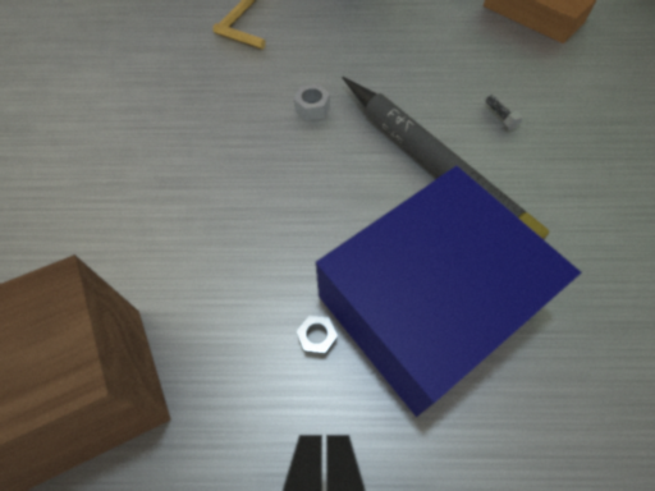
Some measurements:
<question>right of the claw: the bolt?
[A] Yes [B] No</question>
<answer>[A] Yes</answer>
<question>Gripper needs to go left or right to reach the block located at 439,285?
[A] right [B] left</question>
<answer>[A] right</answer>
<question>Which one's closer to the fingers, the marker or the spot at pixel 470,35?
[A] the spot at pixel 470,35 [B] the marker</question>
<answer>[B] the marker</answer>
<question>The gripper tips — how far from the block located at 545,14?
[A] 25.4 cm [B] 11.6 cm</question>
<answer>[A] 25.4 cm</answer>
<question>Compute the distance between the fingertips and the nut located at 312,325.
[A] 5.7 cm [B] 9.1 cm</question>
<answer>[A] 5.7 cm</answer>
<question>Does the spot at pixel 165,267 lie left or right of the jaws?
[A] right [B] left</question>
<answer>[B] left</answer>
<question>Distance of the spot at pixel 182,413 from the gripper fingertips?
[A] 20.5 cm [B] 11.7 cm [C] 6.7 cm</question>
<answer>[C] 6.7 cm</answer>
